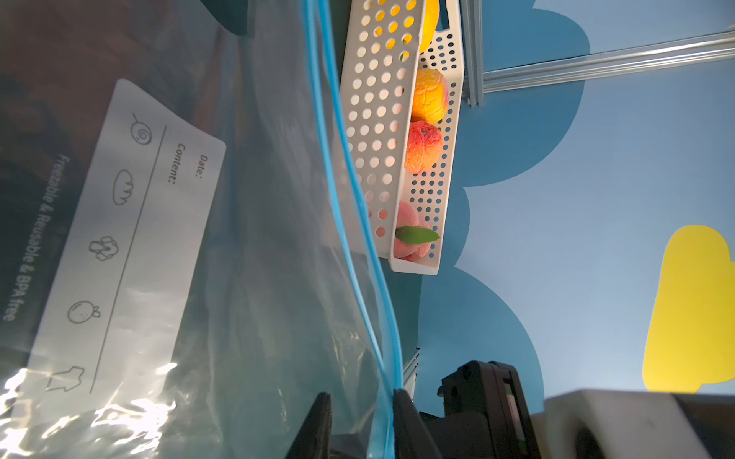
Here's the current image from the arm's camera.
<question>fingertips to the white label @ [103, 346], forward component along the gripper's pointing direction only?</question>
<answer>0.8 inches</answer>
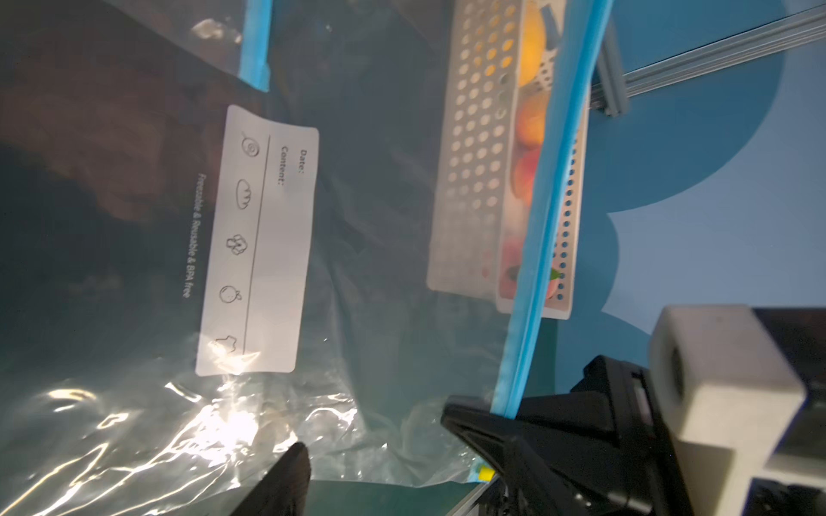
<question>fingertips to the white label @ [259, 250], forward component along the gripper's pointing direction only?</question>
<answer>3.4 inches</answer>
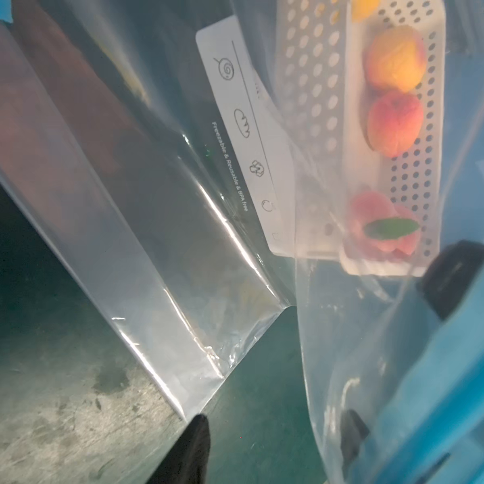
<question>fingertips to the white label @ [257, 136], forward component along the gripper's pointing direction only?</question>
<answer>7.2 inches</answer>
